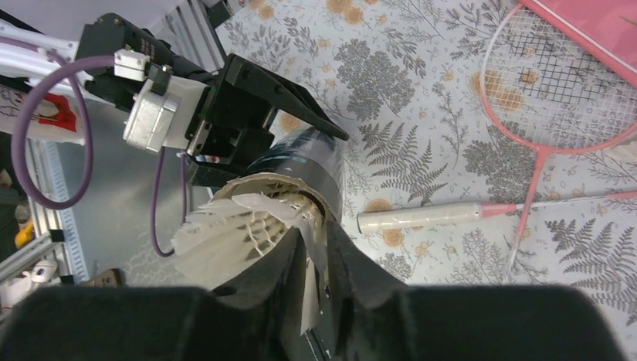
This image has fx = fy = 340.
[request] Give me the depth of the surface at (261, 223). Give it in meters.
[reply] About 0.152 meters
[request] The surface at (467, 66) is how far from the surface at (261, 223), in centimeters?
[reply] About 45.3 centimeters
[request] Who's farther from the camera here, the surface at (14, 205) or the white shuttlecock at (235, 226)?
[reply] The surface at (14, 205)
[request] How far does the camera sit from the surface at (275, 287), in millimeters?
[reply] About 74 millimeters
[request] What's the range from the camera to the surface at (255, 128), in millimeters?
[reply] About 336 millimeters
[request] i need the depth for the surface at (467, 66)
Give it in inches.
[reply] About 19.1 inches
